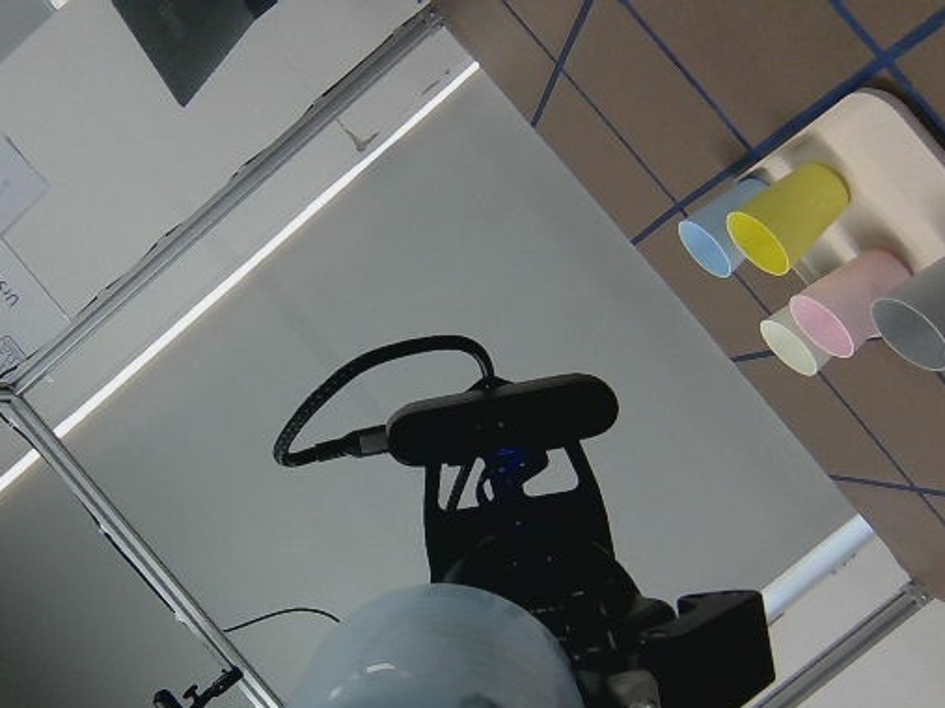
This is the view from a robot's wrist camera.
Test: the cup at (785,218) width greater than 3.8 cm?
Yes
